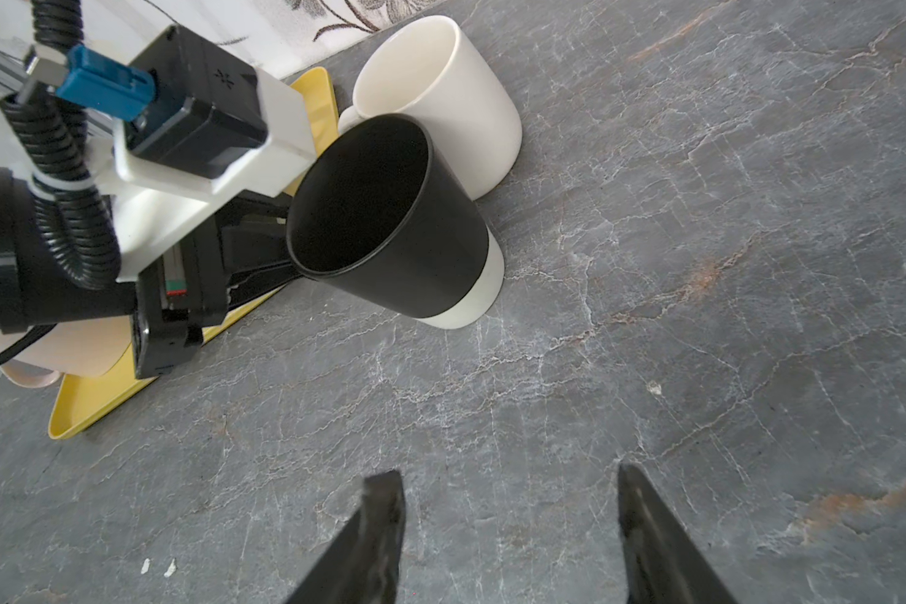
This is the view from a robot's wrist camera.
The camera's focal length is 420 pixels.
Prompt: Exercise: find the lateral displacement from the fingertips to the white mug at pixel (480, 132). Tell me briefly.
Response: 15 mm left.

Prompt: camera image wise should i go up or down to be aiming at the white mug at pixel (480, 132)
Tell me briefly.
Response: Up in the wrist-cam view.

Prompt: Suppose you drive the end effector forward by 500 mm. Would you still come up short of the white mug at pixel (480, 132)? (yes/no)
Response: No

